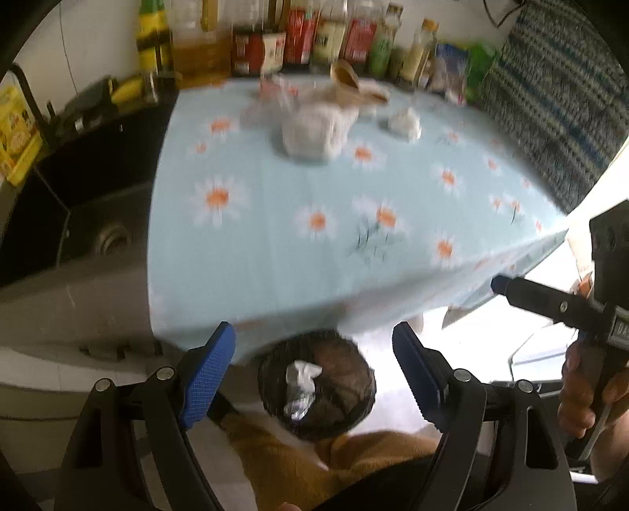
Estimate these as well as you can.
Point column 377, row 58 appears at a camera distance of 38.7 cm.
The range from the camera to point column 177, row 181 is 22.4 cm.
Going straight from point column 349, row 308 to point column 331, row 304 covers 6.0 cm.
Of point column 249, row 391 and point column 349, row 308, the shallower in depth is point column 349, row 308.
